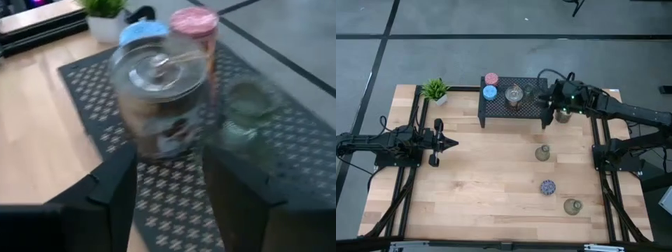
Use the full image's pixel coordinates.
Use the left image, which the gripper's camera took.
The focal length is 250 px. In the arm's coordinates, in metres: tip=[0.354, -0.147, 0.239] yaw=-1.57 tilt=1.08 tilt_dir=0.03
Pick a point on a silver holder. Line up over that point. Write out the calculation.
Silver holder: at (159, 89)
Where the gripper would land: (172, 233)
Error right in the image ≈ -0.005 m
Error up in the image ≈ 0.073 m
Image right, in the arm's axes = (cos(yaw), sin(yaw)) = (cos(-1.57), sin(-1.57)) = (0.001, -1.000)
Image up, in the arm's axes = (-sin(yaw), cos(yaw)) = (1.000, 0.001)
Move = error right * image right + error up * image up = -0.005 * (0.001, -1.000) + 0.073 * (1.000, 0.001) = (0.073, 0.005) m
Goal = tip + move = (0.354, -0.147) + (0.073, 0.005) = (0.427, -0.142) m
Distance to move = sqrt(0.073^2 + 0.005^2) = 0.073 m
Lined up to begin with (within 0.02 m)? 0.073 >= 0.02, so no
